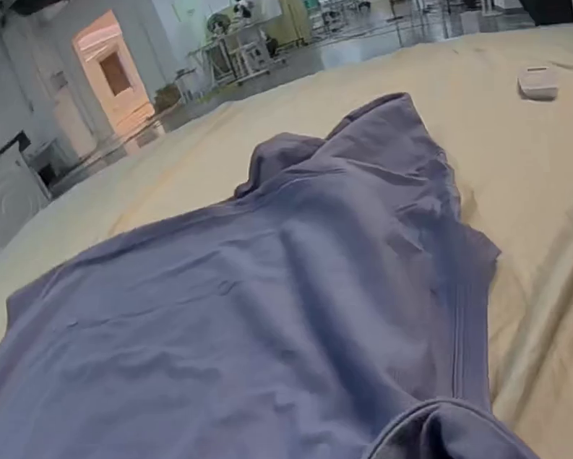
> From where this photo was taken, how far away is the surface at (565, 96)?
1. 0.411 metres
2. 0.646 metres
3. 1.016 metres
1
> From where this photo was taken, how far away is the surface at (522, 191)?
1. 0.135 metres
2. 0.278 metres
2
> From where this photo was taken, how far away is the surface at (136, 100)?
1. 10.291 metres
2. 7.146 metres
2
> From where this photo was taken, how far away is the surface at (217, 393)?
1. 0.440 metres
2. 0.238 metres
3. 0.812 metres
2
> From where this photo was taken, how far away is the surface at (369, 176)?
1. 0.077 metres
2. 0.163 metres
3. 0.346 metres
3
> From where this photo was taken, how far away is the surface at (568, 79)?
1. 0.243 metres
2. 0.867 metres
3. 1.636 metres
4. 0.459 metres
4
